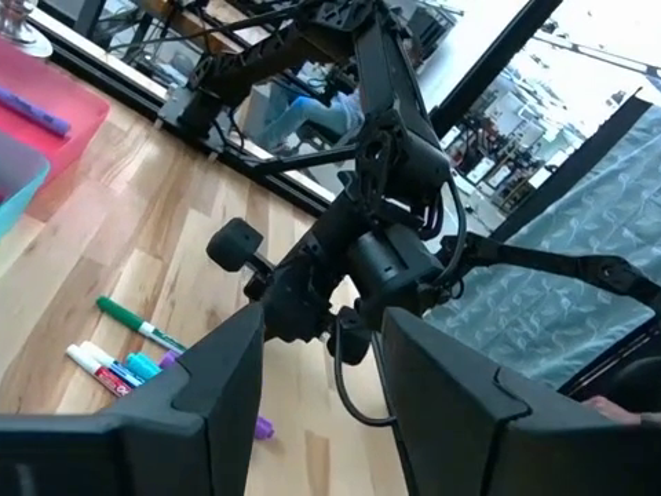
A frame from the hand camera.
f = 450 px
Depth to pixel (182, 343), please. No need to be exact.
Answer:
Depth: 43 cm.
What's the distance from my viewpoint to pixel (37, 115)? No need to be exact.
Answer:
Looks like 52 cm.
What's the camera's distance to pixel (226, 342)? No need to be exact.
Answer:
Somewhere near 8 cm.
